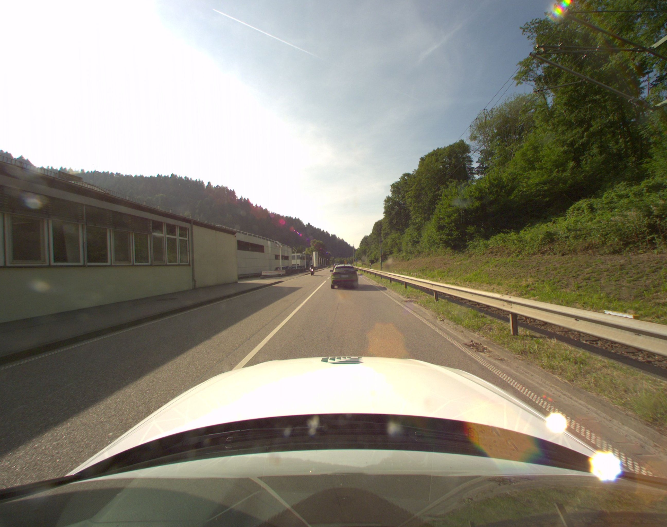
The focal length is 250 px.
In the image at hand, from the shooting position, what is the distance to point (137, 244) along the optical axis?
1165 cm

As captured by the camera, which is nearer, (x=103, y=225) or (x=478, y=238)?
(x=103, y=225)

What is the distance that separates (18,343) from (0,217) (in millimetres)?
4335

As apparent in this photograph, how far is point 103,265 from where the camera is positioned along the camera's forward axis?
9.41 metres

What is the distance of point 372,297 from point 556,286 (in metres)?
10.0

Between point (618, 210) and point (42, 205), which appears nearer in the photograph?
point (42, 205)

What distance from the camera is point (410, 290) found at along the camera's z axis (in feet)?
38.8

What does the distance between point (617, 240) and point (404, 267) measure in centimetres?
3195

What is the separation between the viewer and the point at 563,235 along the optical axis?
53.3 ft

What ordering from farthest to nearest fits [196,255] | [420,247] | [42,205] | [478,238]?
[420,247], [478,238], [196,255], [42,205]

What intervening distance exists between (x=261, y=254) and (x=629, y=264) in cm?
4628

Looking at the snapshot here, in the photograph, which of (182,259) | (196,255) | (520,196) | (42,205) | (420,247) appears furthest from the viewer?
(420,247)

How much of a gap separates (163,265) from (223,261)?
256 inches

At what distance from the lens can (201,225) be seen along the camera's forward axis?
16.3 m

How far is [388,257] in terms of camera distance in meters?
75.7

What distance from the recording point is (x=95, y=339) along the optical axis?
5412 mm

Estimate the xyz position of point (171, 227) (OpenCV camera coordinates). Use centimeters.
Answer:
(-968, -199, 1450)

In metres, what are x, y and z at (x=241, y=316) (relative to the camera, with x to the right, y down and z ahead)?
(-2.92, 1.63, 7.55)

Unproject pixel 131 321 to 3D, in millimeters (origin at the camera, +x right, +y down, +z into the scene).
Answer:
(-5480, 1566, 6621)

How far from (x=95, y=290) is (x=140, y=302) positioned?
4.65 feet

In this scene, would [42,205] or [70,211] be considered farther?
[70,211]

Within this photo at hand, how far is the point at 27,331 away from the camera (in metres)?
5.79

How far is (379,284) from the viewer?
58.6 feet
